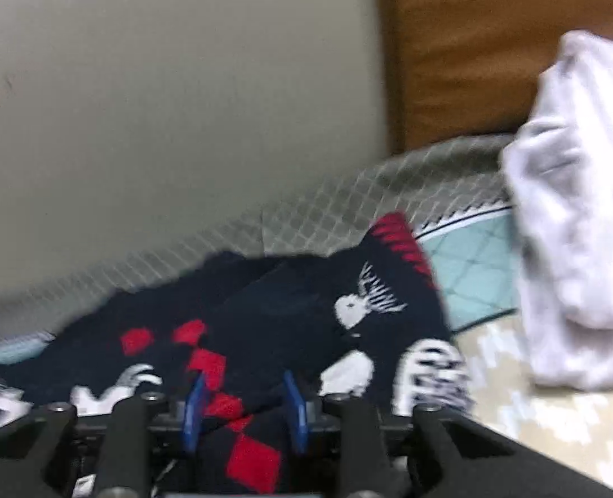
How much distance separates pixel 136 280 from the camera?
309 mm

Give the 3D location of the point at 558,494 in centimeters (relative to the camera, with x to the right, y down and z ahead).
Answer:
(4.6, 4.0, 5.4)

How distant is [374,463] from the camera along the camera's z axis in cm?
6.8

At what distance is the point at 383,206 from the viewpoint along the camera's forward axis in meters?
0.263

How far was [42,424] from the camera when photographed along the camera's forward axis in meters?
0.067

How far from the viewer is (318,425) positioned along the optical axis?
0.286ft

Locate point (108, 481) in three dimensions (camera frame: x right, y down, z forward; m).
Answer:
(-0.031, 0.037, 0.055)

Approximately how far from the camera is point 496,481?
0.198ft

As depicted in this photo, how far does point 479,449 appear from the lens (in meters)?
0.075

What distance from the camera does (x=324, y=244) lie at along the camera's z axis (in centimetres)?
27.1

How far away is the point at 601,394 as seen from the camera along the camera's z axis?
5.22 inches
